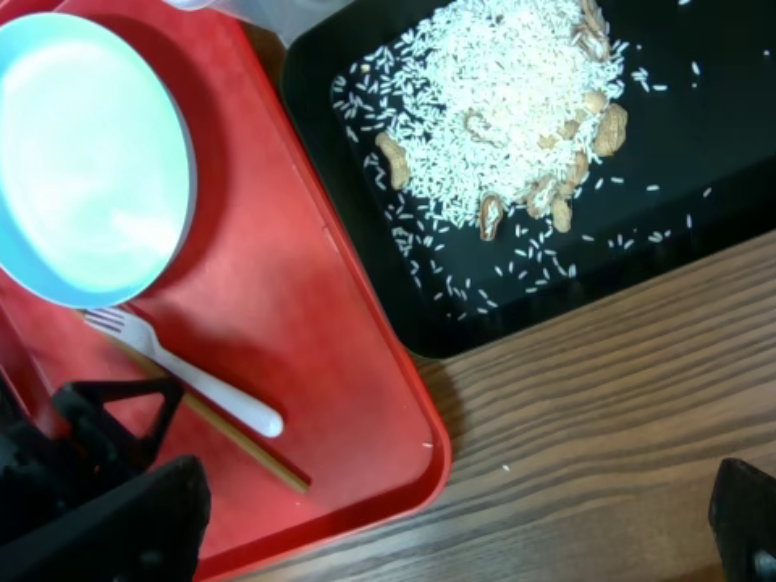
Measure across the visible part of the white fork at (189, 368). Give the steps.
Physical size: about 15.9 cm
Edge pixels: (96, 309), (281, 427)
Size in pixels = sqrt((281 - 96)^2 + (427 - 309)^2) = 219 px
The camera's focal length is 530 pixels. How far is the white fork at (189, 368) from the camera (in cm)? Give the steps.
Distance from the camera = focal length * physical size / size in pixels = 530 * 15.9 / 219 = 38.5 cm
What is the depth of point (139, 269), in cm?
35.6
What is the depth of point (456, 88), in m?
0.294
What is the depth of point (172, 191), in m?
0.339
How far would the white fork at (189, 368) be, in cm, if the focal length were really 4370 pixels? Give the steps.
Distance from the camera = focal length * physical size / size in pixels = 4370 * 15.9 / 219 = 317.3 cm
